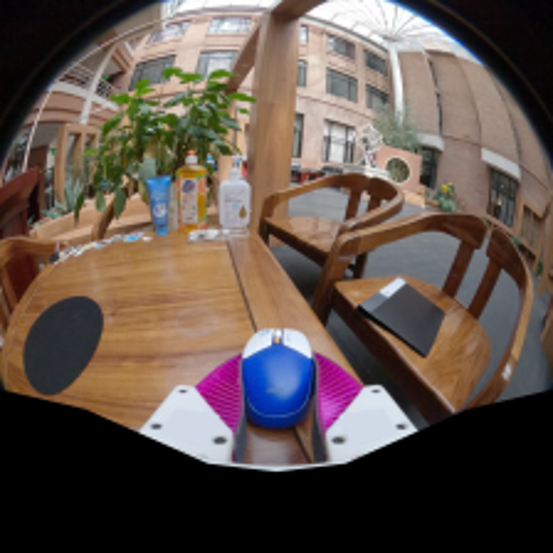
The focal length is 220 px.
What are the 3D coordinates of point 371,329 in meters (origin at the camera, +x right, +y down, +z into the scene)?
(0.244, 0.138, 0.507)

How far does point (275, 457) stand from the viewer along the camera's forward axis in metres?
0.123

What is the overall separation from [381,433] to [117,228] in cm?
179.4

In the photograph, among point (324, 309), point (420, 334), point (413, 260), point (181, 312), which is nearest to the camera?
point (181, 312)

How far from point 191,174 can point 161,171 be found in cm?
49.8

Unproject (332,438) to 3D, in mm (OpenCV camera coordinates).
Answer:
(22, 64, 65)

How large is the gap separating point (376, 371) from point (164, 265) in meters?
0.964

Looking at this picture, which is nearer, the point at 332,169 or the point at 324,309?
the point at 324,309

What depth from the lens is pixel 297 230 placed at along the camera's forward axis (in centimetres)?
107.6

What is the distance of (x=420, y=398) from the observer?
1.112ft

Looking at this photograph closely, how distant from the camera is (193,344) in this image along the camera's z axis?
0.734ft

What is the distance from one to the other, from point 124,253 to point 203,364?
0.387 metres

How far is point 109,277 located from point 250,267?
0.927ft

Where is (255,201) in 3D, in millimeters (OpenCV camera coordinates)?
(-168, -591, 1636)

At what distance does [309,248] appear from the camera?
0.928 meters

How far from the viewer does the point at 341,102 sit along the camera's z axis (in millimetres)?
5365

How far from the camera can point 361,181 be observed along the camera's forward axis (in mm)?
1209

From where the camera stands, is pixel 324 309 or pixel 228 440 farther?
pixel 324 309

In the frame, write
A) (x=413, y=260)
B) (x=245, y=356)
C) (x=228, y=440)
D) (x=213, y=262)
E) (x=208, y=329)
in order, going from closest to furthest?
(x=228, y=440)
(x=245, y=356)
(x=208, y=329)
(x=213, y=262)
(x=413, y=260)

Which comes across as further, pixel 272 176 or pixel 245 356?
pixel 272 176

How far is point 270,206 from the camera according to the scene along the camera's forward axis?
4.107ft

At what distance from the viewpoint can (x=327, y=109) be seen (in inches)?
214.85

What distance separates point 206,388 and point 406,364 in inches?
18.45
